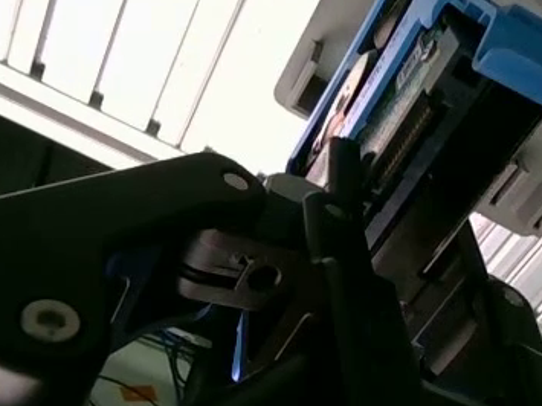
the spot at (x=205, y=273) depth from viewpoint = 11.0 centimetres
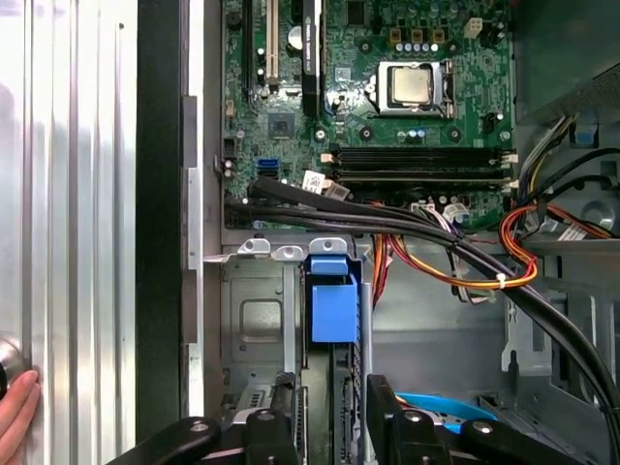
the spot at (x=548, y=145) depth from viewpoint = 31.0 centimetres
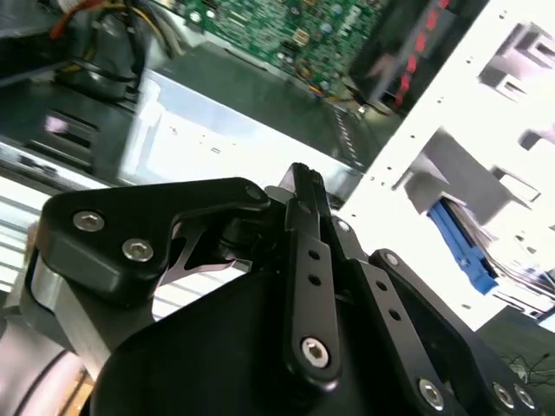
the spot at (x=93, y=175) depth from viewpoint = 22.1 centimetres
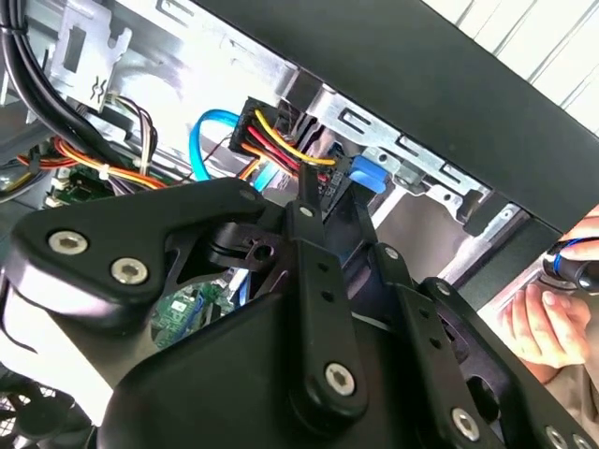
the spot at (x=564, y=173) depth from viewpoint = 14.1 centimetres
